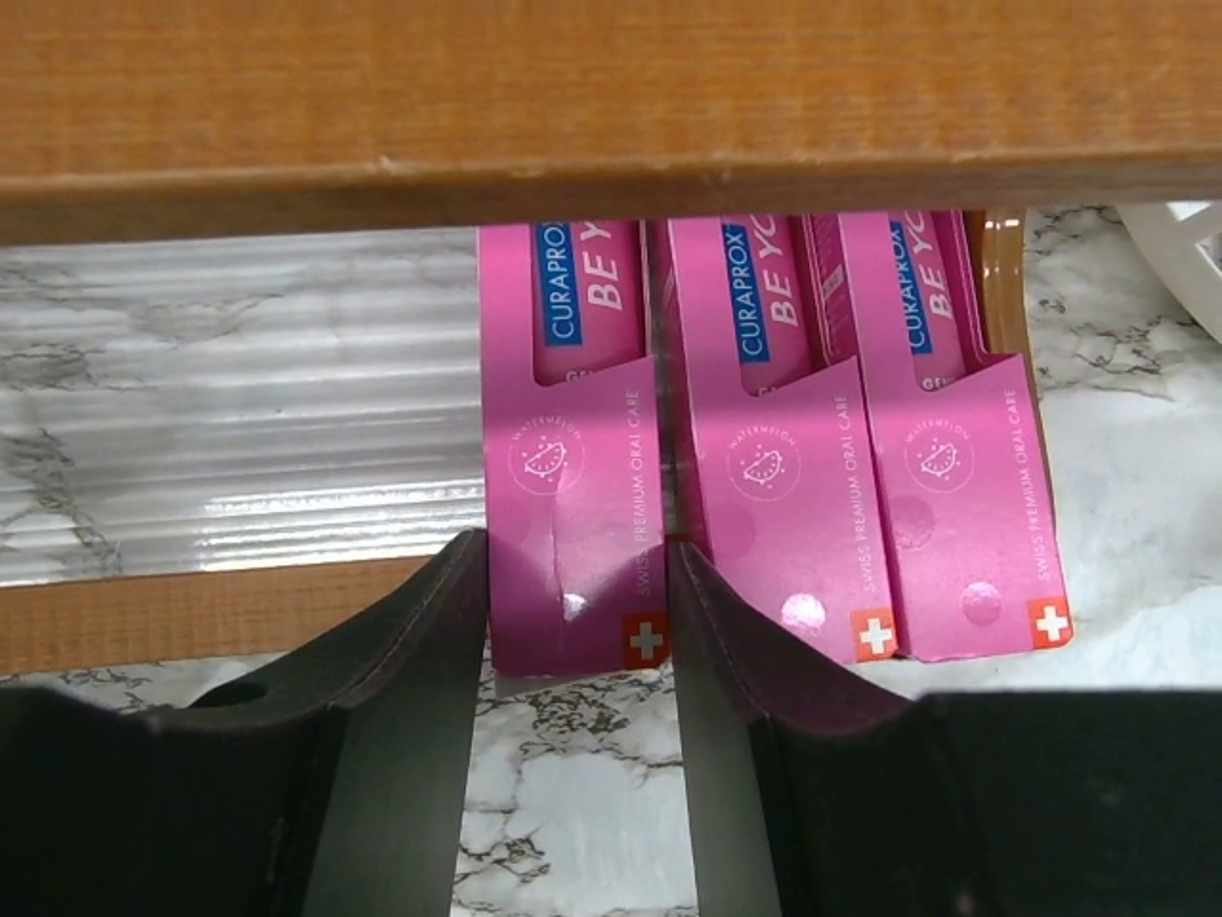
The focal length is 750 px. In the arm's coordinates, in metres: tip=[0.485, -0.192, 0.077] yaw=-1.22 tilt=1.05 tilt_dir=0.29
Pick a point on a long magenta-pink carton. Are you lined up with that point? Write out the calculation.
Long magenta-pink carton: at (569, 447)
Going straight down, the gripper lands at: (584, 561)
Error right in the image ≈ -0.004 m
Error up in the image ≈ 0.020 m
Image right, in the arm's axes = (cos(yaw), sin(yaw)) = (cos(-1.22), sin(-1.22)) = (0.344, -0.939)
Image up, in the arm's axes = (-sin(yaw), cos(yaw)) = (0.939, 0.344)
Move = error right · image right + error up · image up = -0.004 · (0.344, -0.939) + 0.020 · (0.939, 0.344) = (0.017, 0.011) m
New position = tip + move = (0.485, -0.192) + (0.017, 0.011) = (0.502, -0.181) m
Distance to move = √(0.017² + 0.011²) = 0.02025 m
Lined up (within 0.02 m)? 0.02025 ≥ 0.02, so no
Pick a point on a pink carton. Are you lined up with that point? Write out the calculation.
Pink carton: at (978, 583)
Going straight down, the gripper lands at: (584, 561)
Error right in the image ≈ 0.080 m
Error up in the image ≈ -0.005 m
Image right, in the arm's axes = (cos(yaw), sin(yaw)) = (cos(-1.22), sin(-1.22)) = (0.344, -0.939)
Image up, in the arm's axes = (-sin(yaw), cos(yaw)) = (0.939, 0.344)
Move = error right · image right + error up · image up = 0.080 · (0.344, -0.939) + (-0.005) · (0.939, 0.344) = (0.023, -0.077) m
New position = tip + move = (0.485, -0.192) + (0.023, -0.077) = (0.508, -0.269) m
Distance to move = √(0.023² + (-0.077)²) = 0.080 m
Lined up (within 0.02 m)? 0.080 ≥ 0.02, so no
